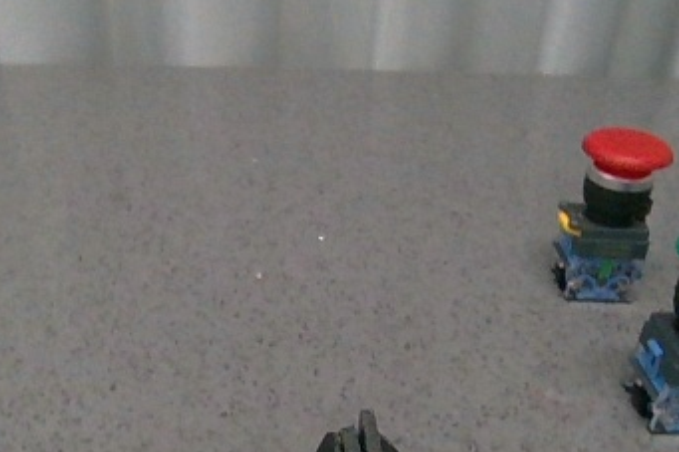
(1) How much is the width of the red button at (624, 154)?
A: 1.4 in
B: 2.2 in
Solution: A
